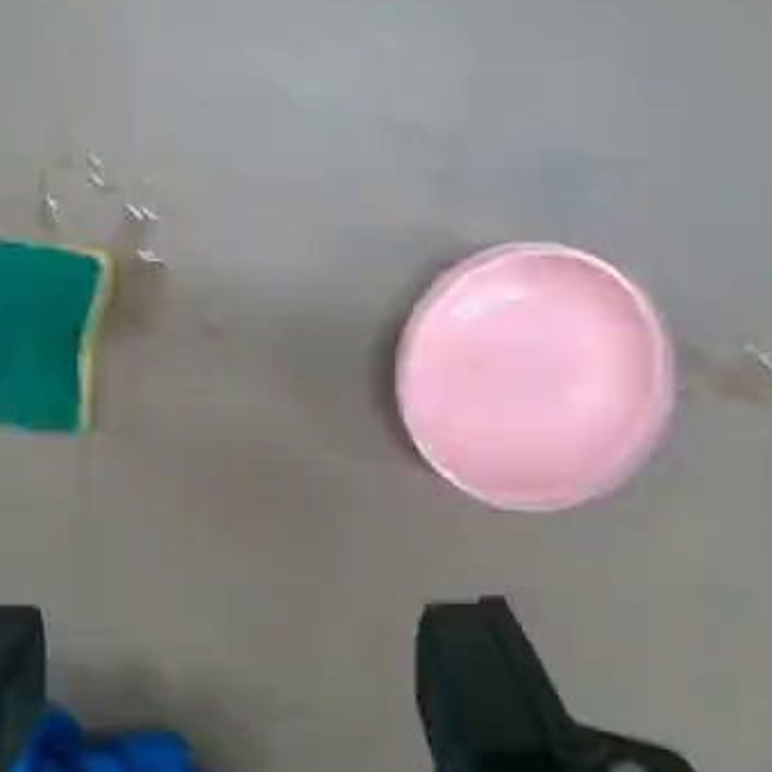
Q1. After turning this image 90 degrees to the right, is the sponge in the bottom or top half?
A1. Top

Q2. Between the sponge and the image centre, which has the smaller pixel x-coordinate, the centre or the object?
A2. The object

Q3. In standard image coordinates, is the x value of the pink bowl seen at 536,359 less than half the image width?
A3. No

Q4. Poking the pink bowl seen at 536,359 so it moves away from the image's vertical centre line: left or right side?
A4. Left

